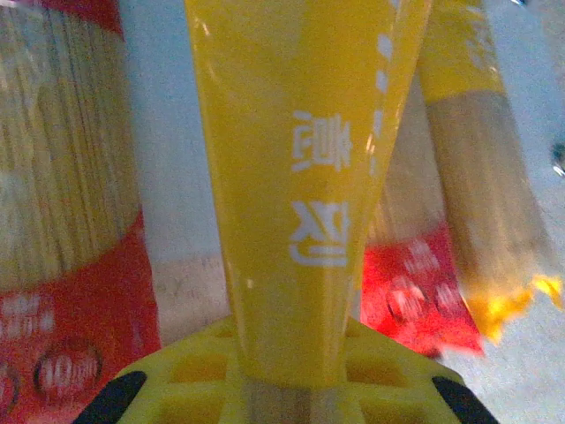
**Question:** From this vantage point, how far off is pixel [169, 79]?
**Answer:** Around 183 mm

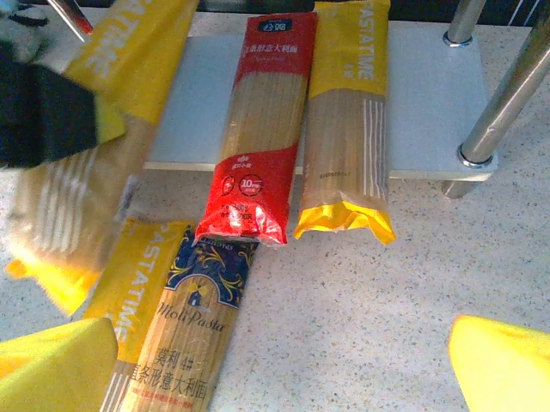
**Question:** From this vantage point, how far off is pixel [9, 153]?
**Answer:** Around 183 mm

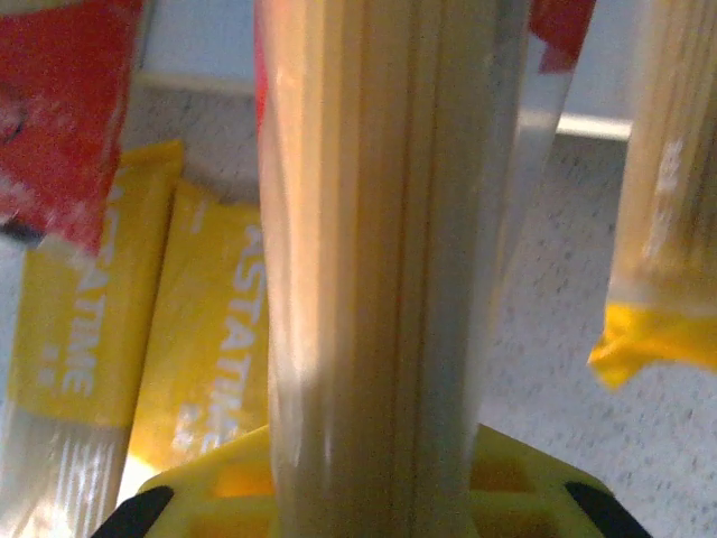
**Question:** From this vantage point, how far off is pixel [31, 35]?
**Answer:** Around 149 mm

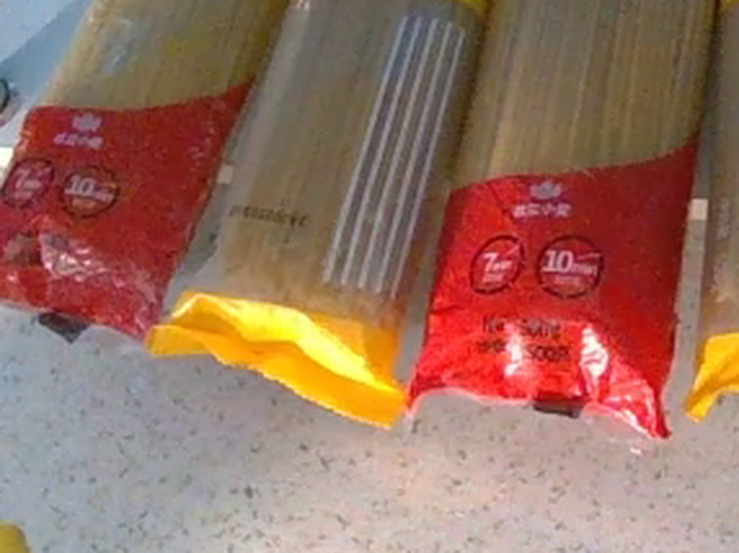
**Question:** From this vantage point, how far off is pixel [125, 282]?
**Answer:** Around 359 mm

